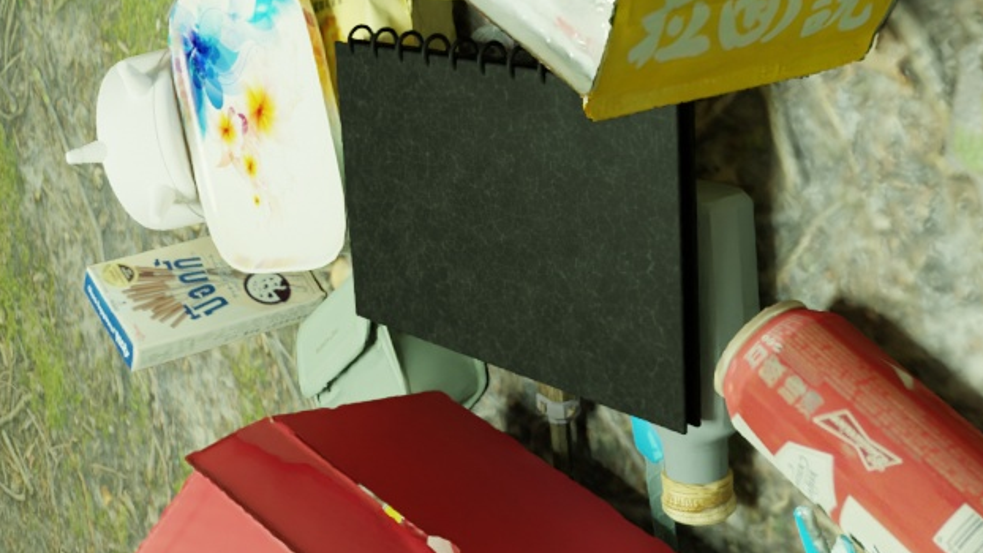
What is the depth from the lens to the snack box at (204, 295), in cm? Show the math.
Edge pixels: (109, 336), (314, 275)
Actual size across the line of sight ≈ 15.0 cm
Size in the image = √((314 − 109)² + (336 − 275)²) = 214 px
Focal length ≈ 1450 px
Depth = focal length × actual size ÷ size in the image = 1450 × 15.0 ÷ 214 = 101.6 cm
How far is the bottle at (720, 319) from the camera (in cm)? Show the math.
Edge pixels: (728, 184), (687, 526)
Actual size across the line of sight ≈ 16.4 cm
Size in the image = √((728 − 687)² + (526 − 184)²) = 344 px
Depth = focal length × actual size ÷ size in the image = 1450 × 16.4 ÷ 344 = 69.1 cm
